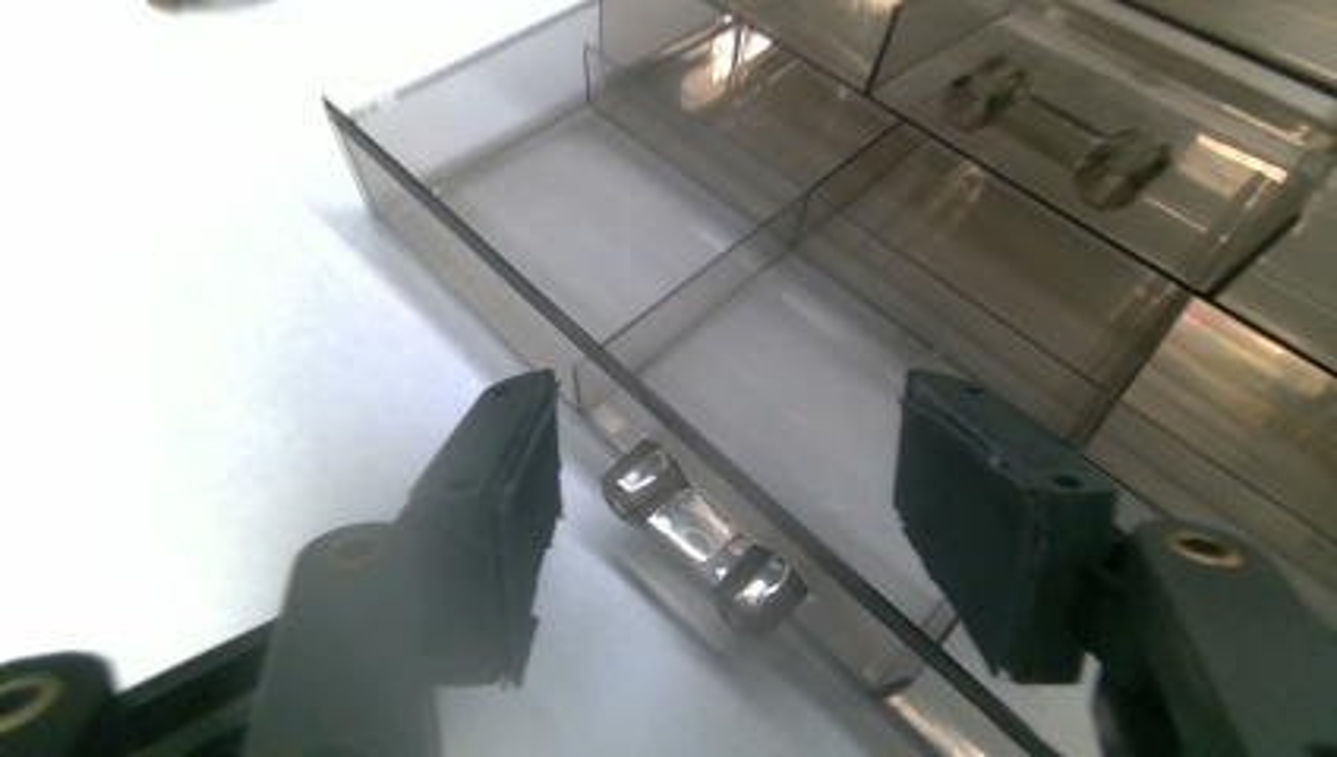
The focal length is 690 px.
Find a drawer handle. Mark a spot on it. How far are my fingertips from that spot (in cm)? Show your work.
Where the fingertips would meet: pixel (721, 417), depth ≈ 11.2 cm
Drawer handle: pixel (1117, 159), depth ≈ 10.6 cm
Forward = object depth − fingertip depth = 10.6 − 11.2 = -0.6 cm
Right of the fingertips ≈ 6.1 cm
Down from the fingertips ≈ -4.0 cm
Distance = √(forward² + right² + down²) = √((-0.6)² + 6.1² + (-4.0)²) = 7.3 cm
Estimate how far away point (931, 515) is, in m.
0.081
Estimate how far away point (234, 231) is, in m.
0.158
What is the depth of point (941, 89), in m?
0.127
